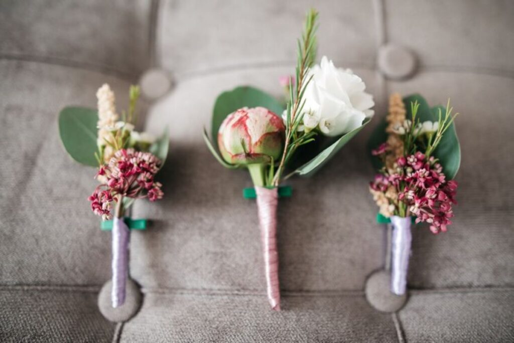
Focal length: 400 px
How far is the rosemary sprig located at (298, 94) from where the picture was taken? -> Approx. 172 millimeters
Which is closer: the boutonniere located at (288, 133), the point at (508, 171)? -> The boutonniere located at (288, 133)
By what amount is the point at (468, 27) deeper than the point at (482, 182)? -> Approx. 38 millimeters
Distance of the point at (92, 75) from the lens? -> Approx. 253 millimeters
